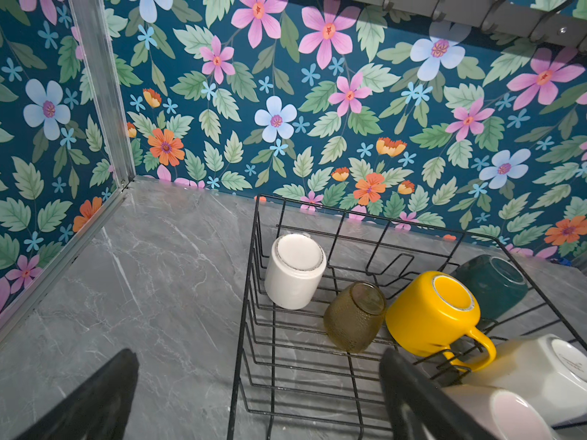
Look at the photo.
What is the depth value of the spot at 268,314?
Around 15.5 inches
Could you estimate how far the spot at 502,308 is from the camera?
Around 15.3 inches
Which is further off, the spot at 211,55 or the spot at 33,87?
The spot at 211,55
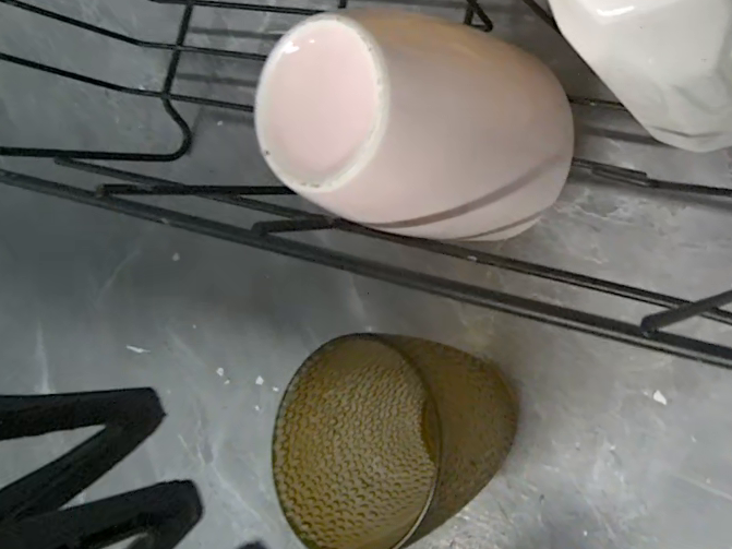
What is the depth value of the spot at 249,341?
Around 17.0 inches
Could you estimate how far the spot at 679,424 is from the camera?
Around 11.3 inches
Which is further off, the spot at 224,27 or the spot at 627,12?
The spot at 224,27
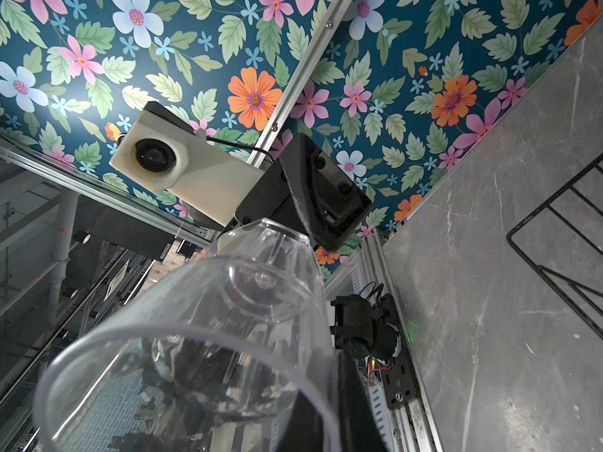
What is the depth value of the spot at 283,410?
Around 4.2 inches
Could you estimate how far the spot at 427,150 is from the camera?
Around 23.0 inches
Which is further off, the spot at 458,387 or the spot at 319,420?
The spot at 458,387
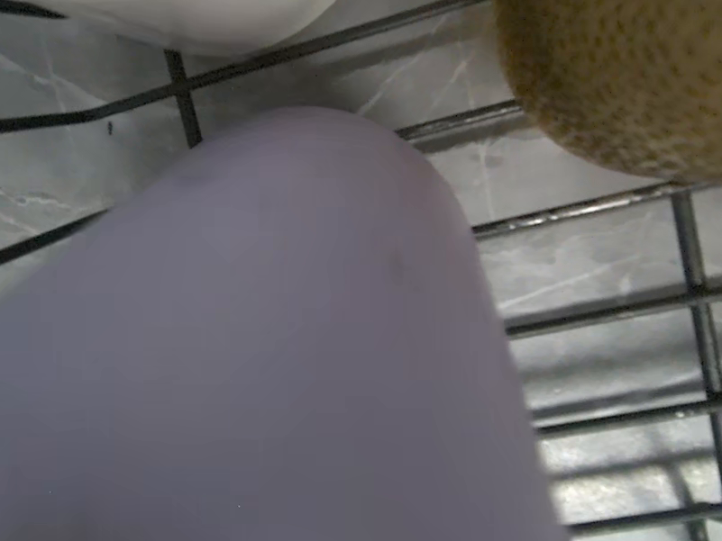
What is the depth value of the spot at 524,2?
Around 4.5 inches
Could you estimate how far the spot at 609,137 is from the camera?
Around 4.6 inches
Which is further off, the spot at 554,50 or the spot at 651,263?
The spot at 651,263
